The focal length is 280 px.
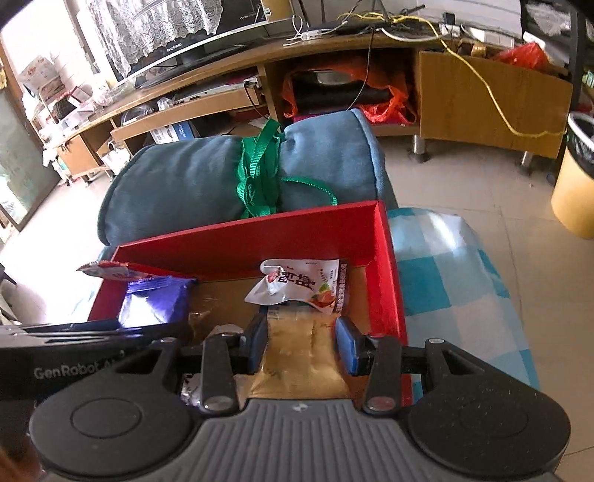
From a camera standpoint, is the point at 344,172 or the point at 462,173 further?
the point at 462,173

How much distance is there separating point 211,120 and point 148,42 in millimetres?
454

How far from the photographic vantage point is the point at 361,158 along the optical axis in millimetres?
278

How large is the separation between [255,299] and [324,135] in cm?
20.7

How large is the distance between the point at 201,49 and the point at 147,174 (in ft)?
2.913

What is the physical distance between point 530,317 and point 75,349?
67.5cm

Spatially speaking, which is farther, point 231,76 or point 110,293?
point 231,76

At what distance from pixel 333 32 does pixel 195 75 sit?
1.337 ft

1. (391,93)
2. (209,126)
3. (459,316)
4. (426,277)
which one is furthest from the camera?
(209,126)

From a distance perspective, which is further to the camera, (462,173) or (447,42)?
(462,173)

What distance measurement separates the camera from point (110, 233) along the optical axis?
27.8 cm

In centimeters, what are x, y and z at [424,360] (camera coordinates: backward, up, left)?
(-8.4, -3.5, -4.3)

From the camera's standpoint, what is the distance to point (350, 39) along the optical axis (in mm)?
498

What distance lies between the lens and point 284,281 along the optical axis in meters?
0.242

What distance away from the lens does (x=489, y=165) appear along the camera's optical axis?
0.696m

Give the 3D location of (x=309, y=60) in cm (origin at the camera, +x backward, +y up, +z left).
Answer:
(-63.0, 55.0, -2.5)

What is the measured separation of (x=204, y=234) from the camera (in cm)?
24.5

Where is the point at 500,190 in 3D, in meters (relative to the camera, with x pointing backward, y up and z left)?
(-0.630, 0.196, -0.579)

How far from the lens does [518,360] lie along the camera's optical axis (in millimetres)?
163

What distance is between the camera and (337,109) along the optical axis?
2.246 feet

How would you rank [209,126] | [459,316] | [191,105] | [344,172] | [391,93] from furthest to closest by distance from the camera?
1. [209,126]
2. [191,105]
3. [391,93]
4. [344,172]
5. [459,316]

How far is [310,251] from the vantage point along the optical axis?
252 mm

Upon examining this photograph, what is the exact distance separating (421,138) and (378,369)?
803 mm
